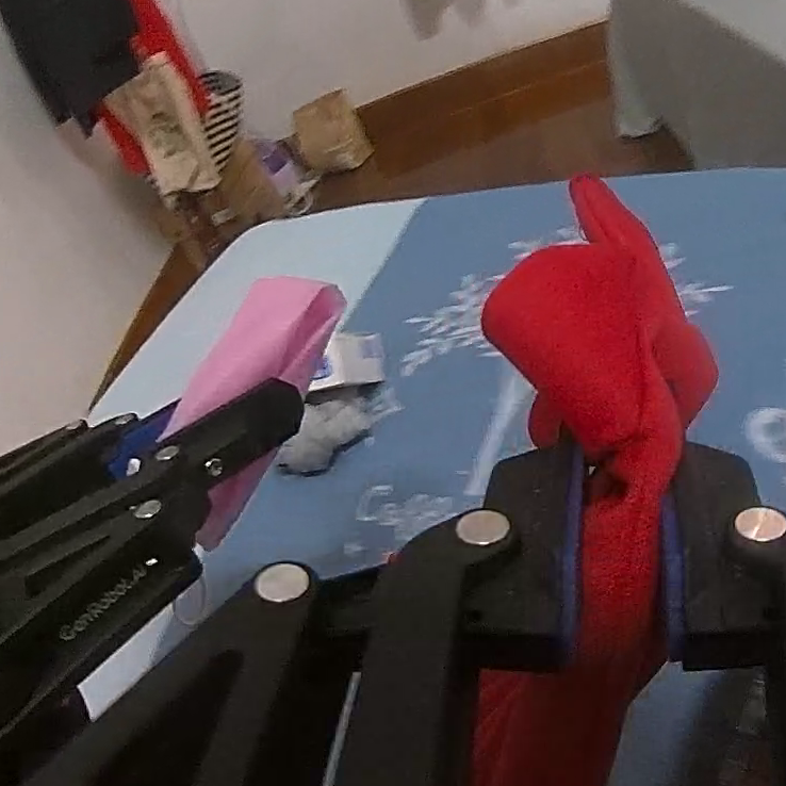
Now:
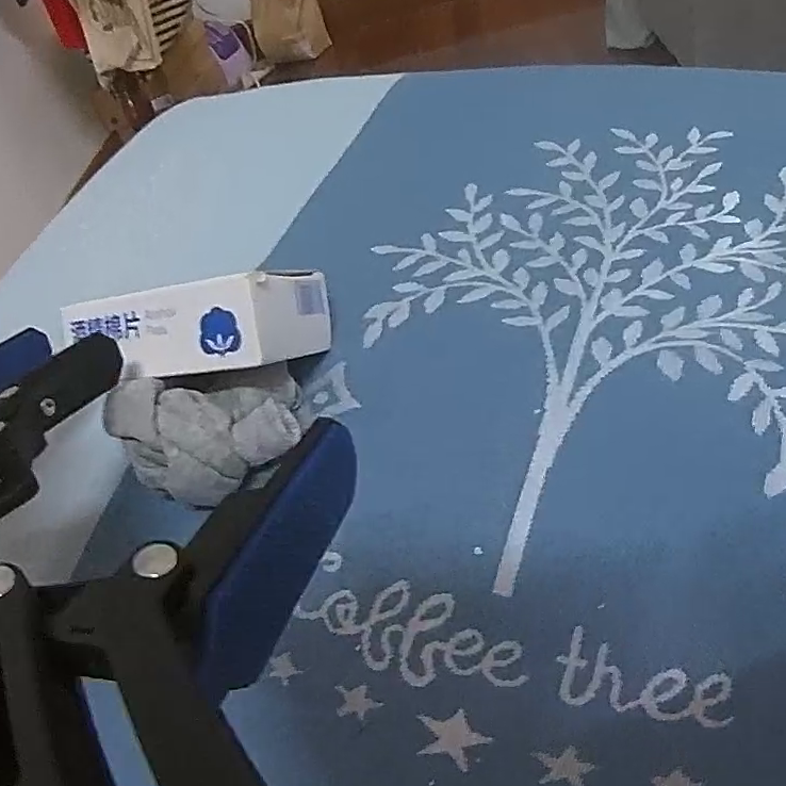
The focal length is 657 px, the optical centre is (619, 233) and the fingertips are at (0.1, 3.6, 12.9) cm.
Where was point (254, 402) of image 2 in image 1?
[338, 408]
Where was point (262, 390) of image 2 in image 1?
[342, 402]
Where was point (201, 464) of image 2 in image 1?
[309, 441]
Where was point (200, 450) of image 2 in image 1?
[308, 433]
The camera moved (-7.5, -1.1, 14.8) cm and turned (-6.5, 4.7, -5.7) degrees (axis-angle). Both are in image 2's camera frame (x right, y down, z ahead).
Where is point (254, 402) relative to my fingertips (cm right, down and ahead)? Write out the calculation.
In image 1: (338, 408)
Lens distortion: significant, but it mostly cancels in the depth
With the camera's turn undone = (338, 408) rotated by (6.5, -4.7, 5.7) degrees = (266, 304)
Shift in y = 304 - 402 = -98 px
Pixels from centre = 304 - 233 = 71 px
Depth = (focal length · move down - pixels from centre · move ahead) / shift = (657 · (-1.1) - 71 · 14.8) / (-98) = (-722.7 - 1050.8) / (-98) = -1773.5 / (-98) = 18.1 cm
Right of the camera ≈ -11.7 cm
Down from the camera ≈ 5.4 cm
Offset = (right, down, depth) - fingertips = (-11.7, 5.4, 18.1) - (0.1, 3.6, 12.9) = (-11.8, 1.8, 5.2) cm
Between the fingers? no
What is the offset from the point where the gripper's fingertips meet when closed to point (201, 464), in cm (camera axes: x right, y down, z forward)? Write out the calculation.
In image 1: (309, 441)
Lens distortion: significant, but it mostly cancels in the depth
With the camera's turn undone = (309, 441) rotated by (6.5, -4.7, 5.7) degrees = (234, 334)
Shift in y = 334 - 464 = -130 px
Pixels from centre = 334 - 233 = 101 px
Depth = (focal length · move down - pixels from centre · move ahead) / shift = (657 · (-1.1) - 101 · 14.8) / (-130) = (-722.7 - 1494.8) / (-130) = -2217.5 / (-130) = 17.1 cm
Right of the camera ≈ -13.5 cm
Down from the camera ≈ 7.4 cm
Offset = (right, down, depth) - fingertips = (-13.5, 7.4, 17.1) - (0.1, 3.6, 12.9) = (-13.6, 3.8, 4.2) cm
Between the fingers? no
